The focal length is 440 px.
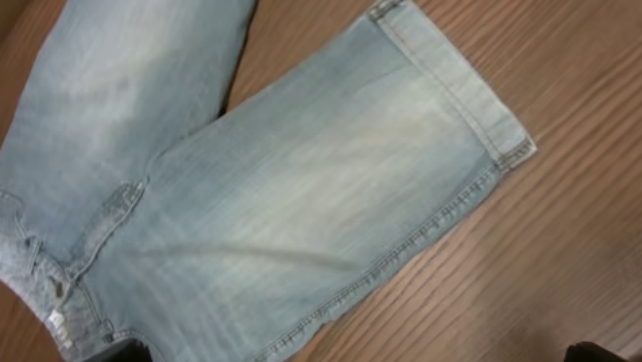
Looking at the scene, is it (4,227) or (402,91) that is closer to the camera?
(402,91)

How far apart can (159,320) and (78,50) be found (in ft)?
1.088

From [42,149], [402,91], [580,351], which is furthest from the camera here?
[42,149]

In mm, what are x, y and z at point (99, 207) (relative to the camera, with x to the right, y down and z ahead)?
(-256, 31, 527)

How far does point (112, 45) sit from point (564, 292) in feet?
1.767

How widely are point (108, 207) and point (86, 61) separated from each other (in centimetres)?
17.5

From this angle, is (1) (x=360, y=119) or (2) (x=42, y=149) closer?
(1) (x=360, y=119)

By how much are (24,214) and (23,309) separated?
11.9 centimetres

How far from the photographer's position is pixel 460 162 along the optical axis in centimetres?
37.8

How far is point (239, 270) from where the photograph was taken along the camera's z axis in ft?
1.492

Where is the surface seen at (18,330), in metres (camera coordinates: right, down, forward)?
(-0.377, 0.187, 0.565)

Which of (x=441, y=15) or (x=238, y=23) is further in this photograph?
(x=238, y=23)

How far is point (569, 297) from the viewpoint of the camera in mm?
339

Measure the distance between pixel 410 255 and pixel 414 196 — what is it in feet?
0.176

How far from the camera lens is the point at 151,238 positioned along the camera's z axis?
1.632ft

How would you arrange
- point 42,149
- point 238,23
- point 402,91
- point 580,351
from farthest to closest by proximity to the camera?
point 42,149, point 238,23, point 402,91, point 580,351

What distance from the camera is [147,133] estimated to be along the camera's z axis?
0.506 meters

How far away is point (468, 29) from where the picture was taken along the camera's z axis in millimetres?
382

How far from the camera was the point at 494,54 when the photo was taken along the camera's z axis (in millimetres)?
373

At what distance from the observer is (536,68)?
0.360 m

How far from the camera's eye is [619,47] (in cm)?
33.7

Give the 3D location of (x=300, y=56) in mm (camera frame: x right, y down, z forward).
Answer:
(-19, -123, 443)

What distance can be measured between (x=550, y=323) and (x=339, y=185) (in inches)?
8.69
